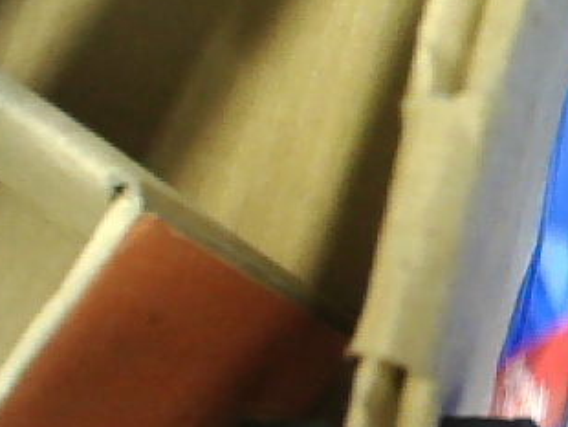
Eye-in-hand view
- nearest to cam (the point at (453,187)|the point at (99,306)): The point at (453,187)
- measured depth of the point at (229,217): 27.6 cm
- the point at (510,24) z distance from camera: 9.4 cm
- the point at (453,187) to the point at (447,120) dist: 0.7 cm
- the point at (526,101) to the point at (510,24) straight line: 2.4 cm
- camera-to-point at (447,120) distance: 8.8 cm
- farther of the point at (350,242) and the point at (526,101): The point at (350,242)
